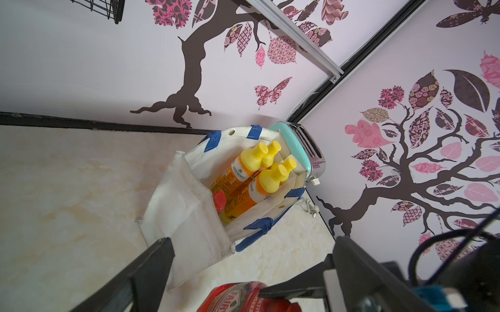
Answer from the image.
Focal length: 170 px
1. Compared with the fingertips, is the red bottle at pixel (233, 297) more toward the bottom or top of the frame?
bottom
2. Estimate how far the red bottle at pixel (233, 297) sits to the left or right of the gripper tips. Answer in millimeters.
22 left
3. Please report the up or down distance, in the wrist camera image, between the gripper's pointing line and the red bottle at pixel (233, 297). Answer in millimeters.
159 down
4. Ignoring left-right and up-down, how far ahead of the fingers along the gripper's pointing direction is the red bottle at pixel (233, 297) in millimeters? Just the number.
52
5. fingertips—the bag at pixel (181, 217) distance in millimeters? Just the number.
224
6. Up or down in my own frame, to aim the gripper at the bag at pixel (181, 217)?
down
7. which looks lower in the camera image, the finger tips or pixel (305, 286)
pixel (305, 286)
